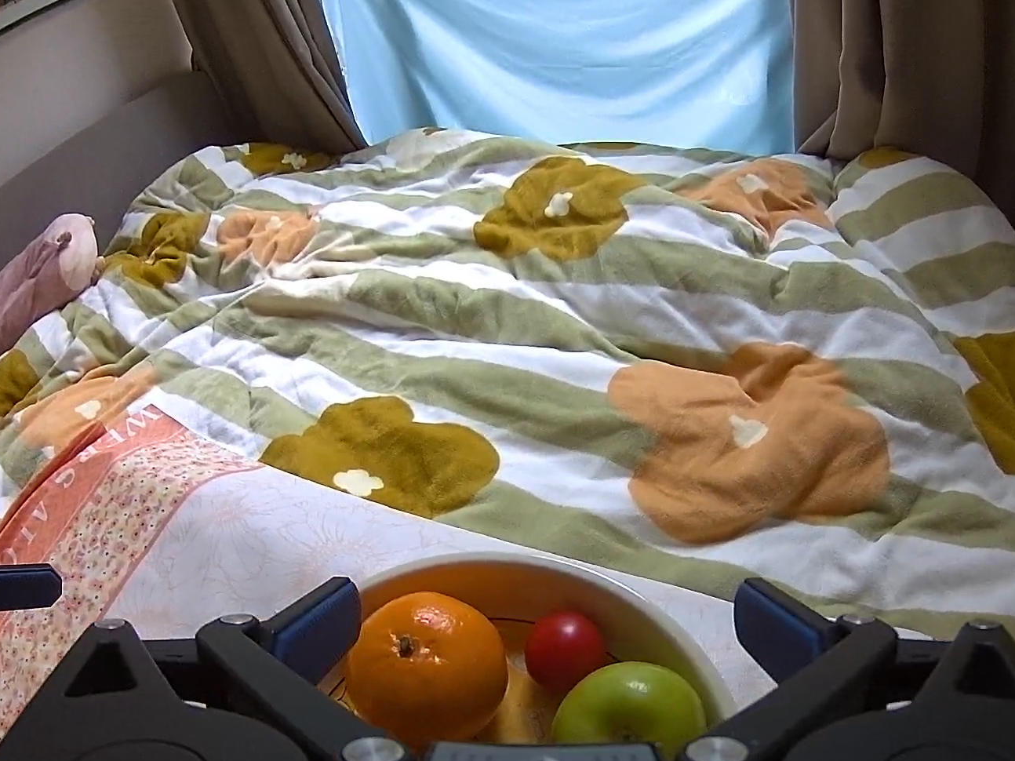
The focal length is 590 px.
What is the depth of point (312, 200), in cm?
107.0
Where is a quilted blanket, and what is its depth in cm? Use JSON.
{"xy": [697, 371], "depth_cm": 59.4}
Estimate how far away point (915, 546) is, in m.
0.413
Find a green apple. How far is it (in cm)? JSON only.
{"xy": [627, 700], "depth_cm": 16.8}
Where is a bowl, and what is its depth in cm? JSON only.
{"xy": [514, 591], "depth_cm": 23.7}
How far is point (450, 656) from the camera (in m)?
0.191
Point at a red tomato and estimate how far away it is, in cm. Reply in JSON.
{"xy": [566, 643], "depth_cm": 21.0}
